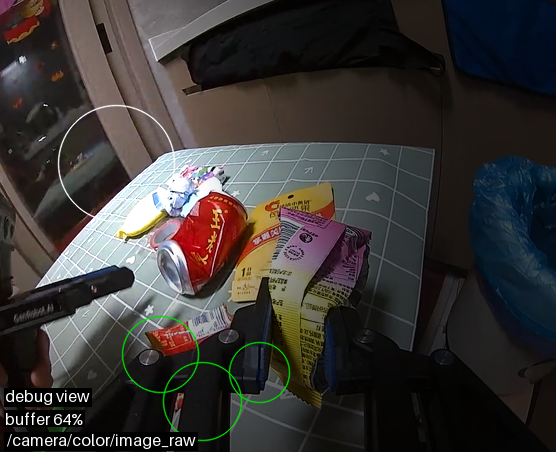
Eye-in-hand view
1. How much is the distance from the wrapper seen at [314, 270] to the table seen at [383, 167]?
Going straight from the wrapper seen at [314, 270] to the table seen at [383, 167] covers 0.248 metres.
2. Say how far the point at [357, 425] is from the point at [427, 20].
The distance from the point at [357, 425] to the point at [427, 20] is 0.539 metres.
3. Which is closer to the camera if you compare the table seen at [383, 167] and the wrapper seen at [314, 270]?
Out of the table seen at [383, 167] and the wrapper seen at [314, 270], closest to the camera is the wrapper.
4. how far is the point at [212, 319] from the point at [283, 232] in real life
Measured point to point, the point at [283, 232] and the point at [212, 319] are 0.118 metres apart.
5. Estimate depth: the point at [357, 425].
The point at [357, 425] appears at a camera distance of 0.135 metres.
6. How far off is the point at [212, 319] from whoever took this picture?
As far as I can tell, the point at [212, 319] is 0.200 metres from the camera.
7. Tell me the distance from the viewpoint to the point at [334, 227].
As far as I can tell, the point at [334, 227] is 0.126 metres from the camera.
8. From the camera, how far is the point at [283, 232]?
The camera sees the point at [283, 232] at a depth of 0.125 metres.
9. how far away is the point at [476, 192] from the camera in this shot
From where the picture was taken, the point at [476, 192] is about 0.226 metres away.
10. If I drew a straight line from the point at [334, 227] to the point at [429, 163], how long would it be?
Between the point at [334, 227] and the point at [429, 163], the distance is 0.266 metres.
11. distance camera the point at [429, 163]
The camera is separated from the point at [429, 163] by 0.306 metres.
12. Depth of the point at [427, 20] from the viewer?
From the viewpoint of this photo, the point at [427, 20] is 0.284 metres away.
